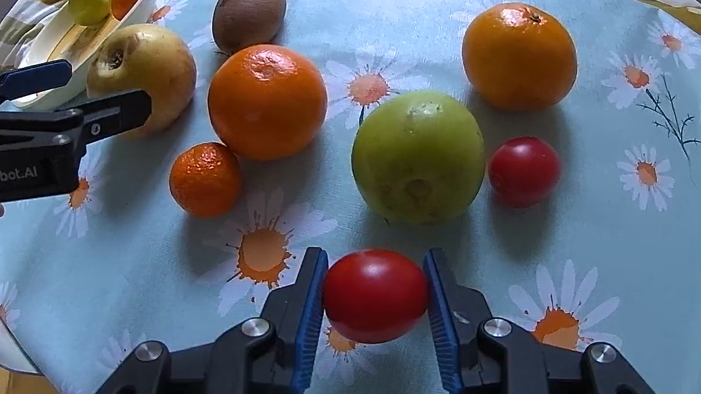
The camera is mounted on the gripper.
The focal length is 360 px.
**Viewed from the camera, which direction does the brown kiwi at <249, 11> move if it trades places with the red tomato at <373, 291>: left or right?**
right

**Where should a robot be, right or left of the light blue daisy-print cloth at <652, 249>, to pull it away from the side edge of the picture it's nearest?**
left

**Does the small green fruit at <418, 148> fall short of being as close to the camera as the brown kiwi at <249, 11>?**
no

**If the photo were rotated 180 degrees, which side of the small green fruit at <418, 148> would the brown kiwi at <249, 11> be on, right or left?**
right

